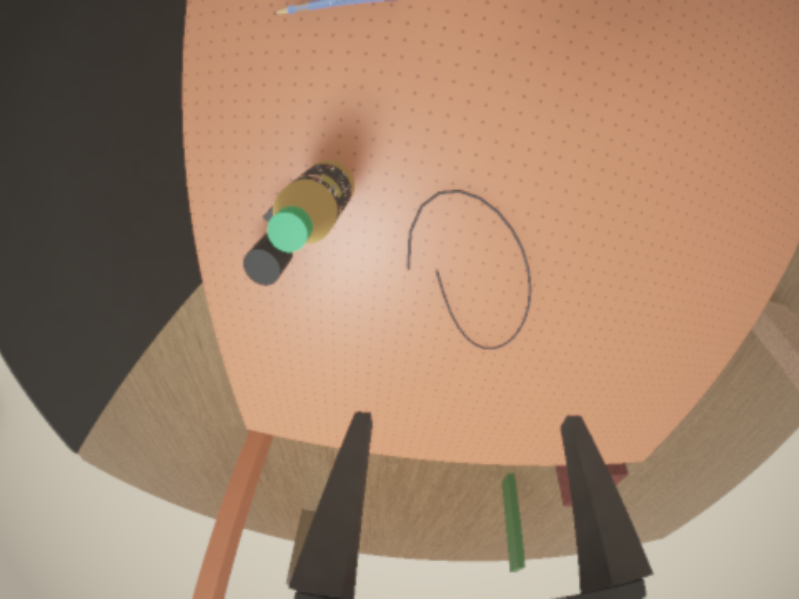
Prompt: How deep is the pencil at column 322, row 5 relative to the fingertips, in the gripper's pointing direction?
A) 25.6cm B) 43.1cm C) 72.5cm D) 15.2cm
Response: A)

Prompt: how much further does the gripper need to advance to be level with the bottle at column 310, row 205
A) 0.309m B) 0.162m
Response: B)

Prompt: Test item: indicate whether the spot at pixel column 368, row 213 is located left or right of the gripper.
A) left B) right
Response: A)

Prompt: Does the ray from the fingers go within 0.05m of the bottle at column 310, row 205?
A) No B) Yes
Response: A)

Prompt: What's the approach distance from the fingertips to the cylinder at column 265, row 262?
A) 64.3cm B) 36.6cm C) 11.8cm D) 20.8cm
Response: D)

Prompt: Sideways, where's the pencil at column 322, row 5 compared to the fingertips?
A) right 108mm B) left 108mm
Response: B)

